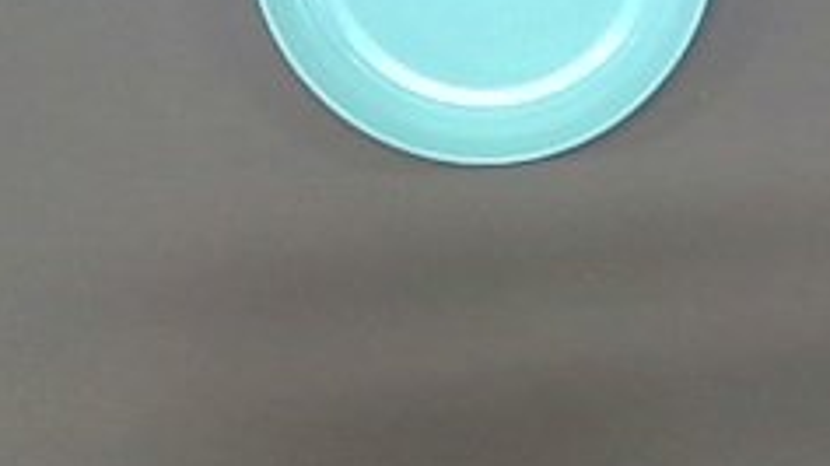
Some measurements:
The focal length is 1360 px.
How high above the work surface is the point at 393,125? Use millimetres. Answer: 21
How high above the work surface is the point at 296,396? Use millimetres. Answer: 0
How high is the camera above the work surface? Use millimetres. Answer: 601
